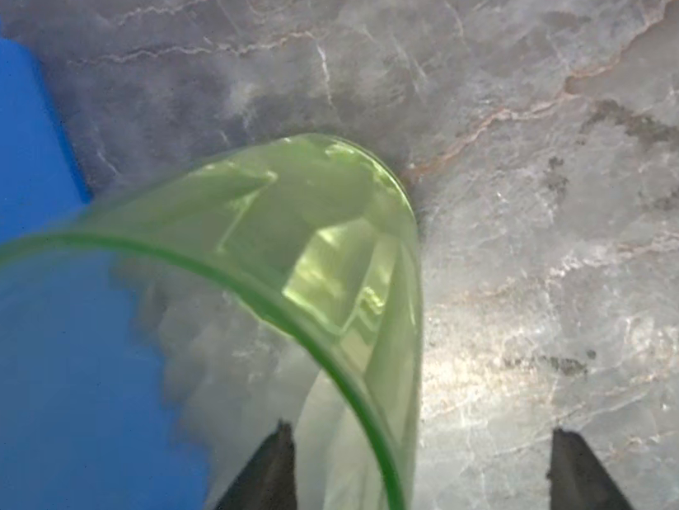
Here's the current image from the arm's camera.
A string stretched from the spot at pixel 618,243 to the spot at pixel 102,162 would measure 16.0cm.
As for the spot at pixel 264,91 and the spot at pixel 599,123, the farther away is the spot at pixel 264,91.
Looking at the spot at pixel 586,92 and the spot at pixel 102,162, the camera sits closer to the spot at pixel 586,92.
Seen from the camera, the spot at pixel 486,114 lies at a depth of 14.6cm.
Straight-line distance, the spot at pixel 586,92 to the spot at pixel 599,123: 0.9cm.
The depth of the spot at pixel 618,243 is 15.1cm.
